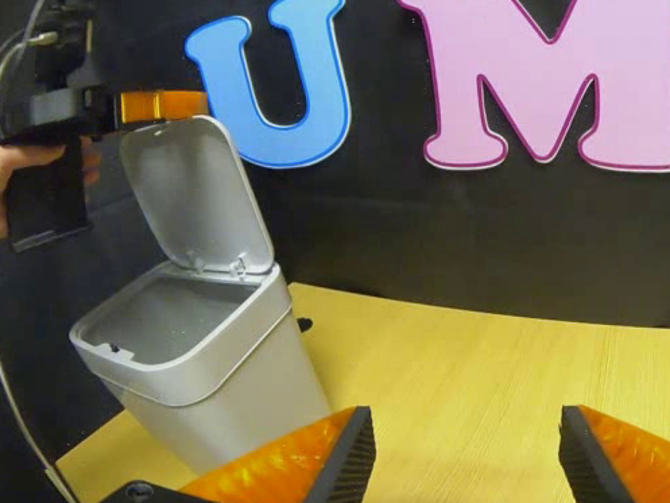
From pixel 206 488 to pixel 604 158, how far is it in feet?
1.83

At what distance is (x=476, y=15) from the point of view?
0.43 meters

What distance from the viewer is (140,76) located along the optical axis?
2.709ft

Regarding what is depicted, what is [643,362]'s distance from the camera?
523 mm

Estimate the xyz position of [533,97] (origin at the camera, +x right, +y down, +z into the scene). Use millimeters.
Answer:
(236, -218, 461)

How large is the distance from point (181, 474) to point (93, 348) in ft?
1.05

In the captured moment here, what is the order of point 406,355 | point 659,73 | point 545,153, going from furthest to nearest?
point 406,355 > point 545,153 > point 659,73

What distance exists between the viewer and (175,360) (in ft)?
1.18

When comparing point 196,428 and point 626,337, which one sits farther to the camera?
point 626,337

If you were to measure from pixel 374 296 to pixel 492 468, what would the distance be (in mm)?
483

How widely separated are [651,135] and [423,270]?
1.520 feet

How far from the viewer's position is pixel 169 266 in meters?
0.57

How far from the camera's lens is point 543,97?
0.45 meters

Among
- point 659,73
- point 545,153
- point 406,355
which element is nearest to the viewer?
point 659,73

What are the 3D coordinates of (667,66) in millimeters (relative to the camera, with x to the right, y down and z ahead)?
(363, -243, 339)

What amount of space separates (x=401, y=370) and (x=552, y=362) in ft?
0.82

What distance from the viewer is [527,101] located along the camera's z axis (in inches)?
18.41

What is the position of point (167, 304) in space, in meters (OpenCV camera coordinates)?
(-0.216, 0.075, 0.520)

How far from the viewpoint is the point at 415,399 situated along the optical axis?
0.62 m

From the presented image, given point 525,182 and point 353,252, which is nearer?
point 525,182

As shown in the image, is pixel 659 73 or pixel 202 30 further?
pixel 202 30

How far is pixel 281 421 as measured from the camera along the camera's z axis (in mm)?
480

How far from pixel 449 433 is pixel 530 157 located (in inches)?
17.72
